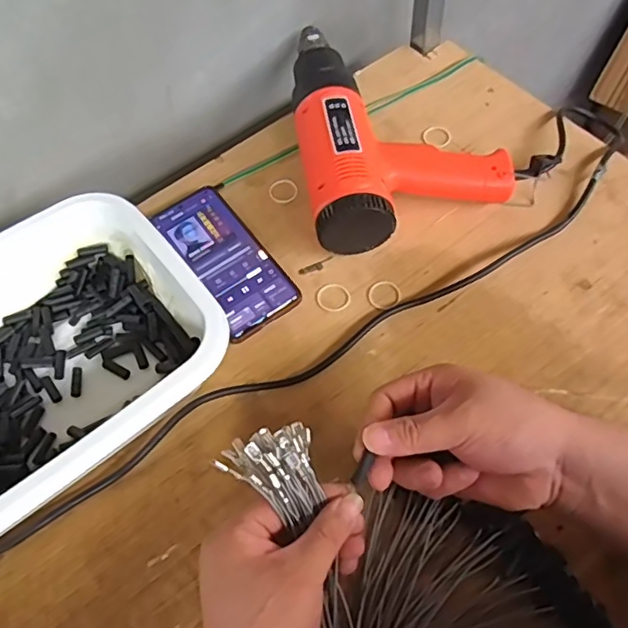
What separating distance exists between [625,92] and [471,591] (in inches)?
43.82

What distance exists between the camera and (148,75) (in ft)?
1.865

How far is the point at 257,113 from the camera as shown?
2.299ft

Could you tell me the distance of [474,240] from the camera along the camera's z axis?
539mm

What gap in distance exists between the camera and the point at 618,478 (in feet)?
1.107

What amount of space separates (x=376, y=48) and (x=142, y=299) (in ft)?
1.573

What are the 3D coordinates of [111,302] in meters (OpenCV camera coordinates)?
(-0.176, -0.010, 0.501)

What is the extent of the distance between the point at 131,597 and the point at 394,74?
57.8 cm

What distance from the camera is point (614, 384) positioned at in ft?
1.512

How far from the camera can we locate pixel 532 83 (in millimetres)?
1015

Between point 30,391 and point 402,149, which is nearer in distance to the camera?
point 30,391

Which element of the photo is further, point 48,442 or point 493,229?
point 493,229

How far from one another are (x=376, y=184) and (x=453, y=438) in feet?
0.801

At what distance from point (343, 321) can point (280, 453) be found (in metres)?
0.179

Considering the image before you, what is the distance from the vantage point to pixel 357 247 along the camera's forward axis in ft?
1.698

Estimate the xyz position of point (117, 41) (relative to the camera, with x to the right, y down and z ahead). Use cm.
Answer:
(-17.9, -24.9, 52.5)

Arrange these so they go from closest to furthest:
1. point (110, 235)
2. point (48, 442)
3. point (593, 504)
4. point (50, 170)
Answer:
point (593, 504) → point (48, 442) → point (110, 235) → point (50, 170)

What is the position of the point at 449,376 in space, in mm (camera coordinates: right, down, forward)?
(89, 41, 380)

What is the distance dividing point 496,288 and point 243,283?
225 millimetres

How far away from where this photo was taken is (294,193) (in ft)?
1.905

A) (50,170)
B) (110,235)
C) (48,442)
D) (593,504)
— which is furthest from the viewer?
(50,170)

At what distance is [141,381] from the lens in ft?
1.543

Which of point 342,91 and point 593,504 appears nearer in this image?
point 593,504
